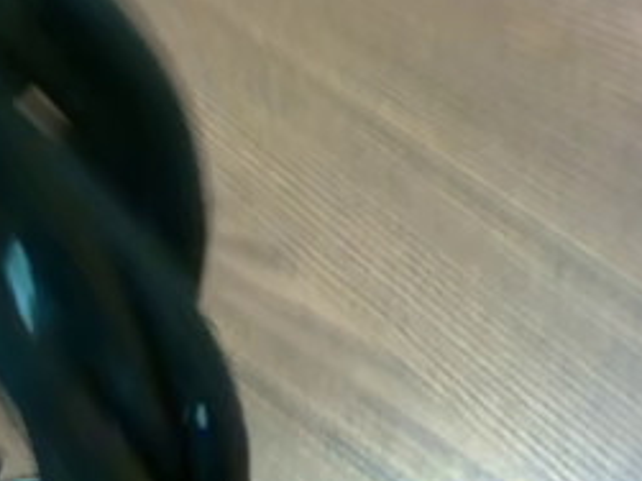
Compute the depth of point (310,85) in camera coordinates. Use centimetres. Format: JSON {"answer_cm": 46.5}
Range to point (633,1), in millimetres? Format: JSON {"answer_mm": 475}
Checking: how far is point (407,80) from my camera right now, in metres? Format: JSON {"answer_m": 0.460}
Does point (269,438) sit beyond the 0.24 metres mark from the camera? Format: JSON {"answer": true}
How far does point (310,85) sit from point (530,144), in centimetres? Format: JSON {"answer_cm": 11.9}
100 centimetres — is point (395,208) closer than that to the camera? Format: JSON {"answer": true}
